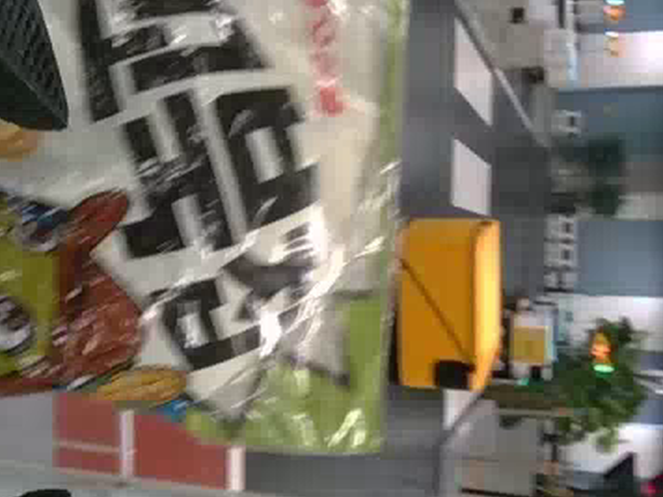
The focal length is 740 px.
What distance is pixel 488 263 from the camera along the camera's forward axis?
318.5cm

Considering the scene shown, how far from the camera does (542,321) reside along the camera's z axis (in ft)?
24.826

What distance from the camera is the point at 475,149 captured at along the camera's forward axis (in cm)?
676.4

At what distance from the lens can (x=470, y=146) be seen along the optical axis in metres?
6.575

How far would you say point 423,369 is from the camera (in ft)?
10.566

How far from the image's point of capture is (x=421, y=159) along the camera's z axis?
5035mm

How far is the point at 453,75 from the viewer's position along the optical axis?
19.279 feet

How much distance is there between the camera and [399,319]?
322.7 cm
